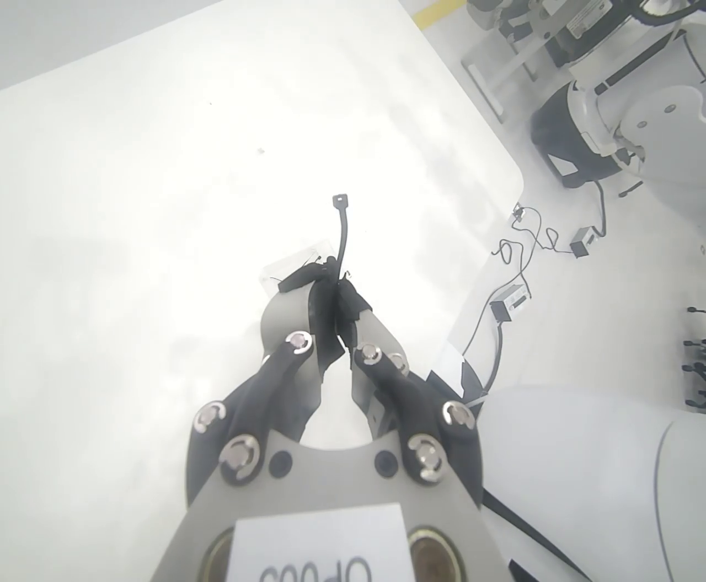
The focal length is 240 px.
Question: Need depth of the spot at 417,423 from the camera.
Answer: 6.8 centimeters.

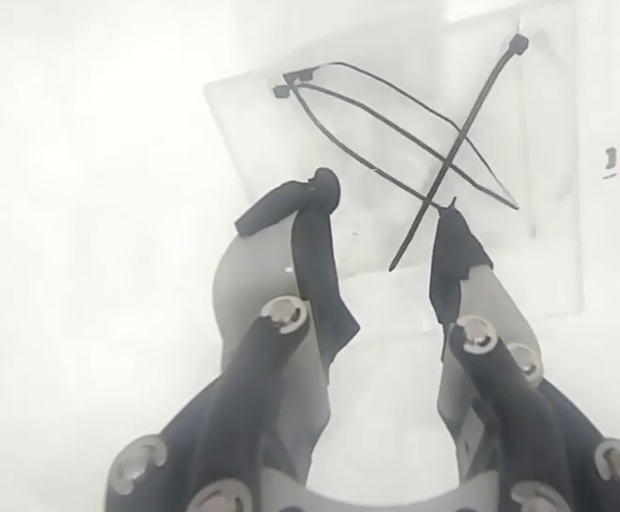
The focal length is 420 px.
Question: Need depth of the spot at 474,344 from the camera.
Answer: 8.5 centimeters.

